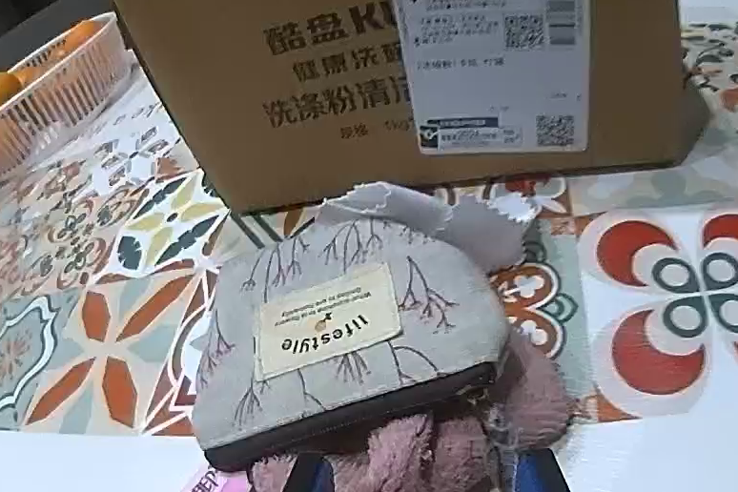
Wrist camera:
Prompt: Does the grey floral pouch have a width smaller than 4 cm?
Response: No.

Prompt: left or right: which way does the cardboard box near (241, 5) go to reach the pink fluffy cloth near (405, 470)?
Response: Right.

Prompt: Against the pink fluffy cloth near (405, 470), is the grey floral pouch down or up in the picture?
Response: Up.

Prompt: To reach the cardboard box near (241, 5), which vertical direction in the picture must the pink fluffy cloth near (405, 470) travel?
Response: Up.

